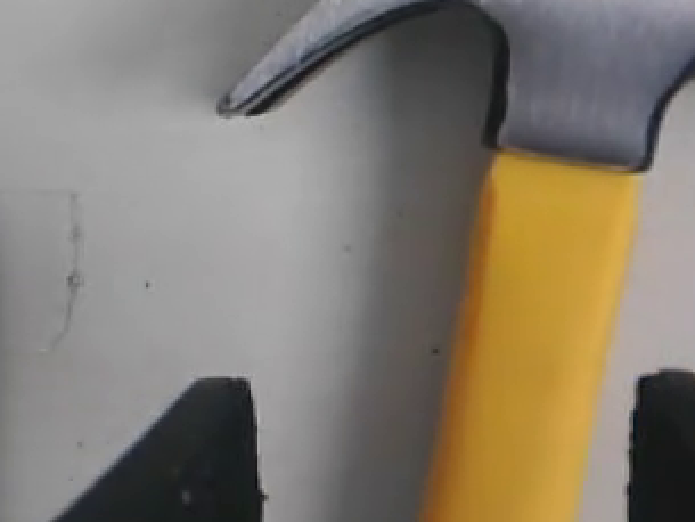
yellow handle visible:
yes
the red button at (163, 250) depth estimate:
no red button in view
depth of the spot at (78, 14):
202 mm
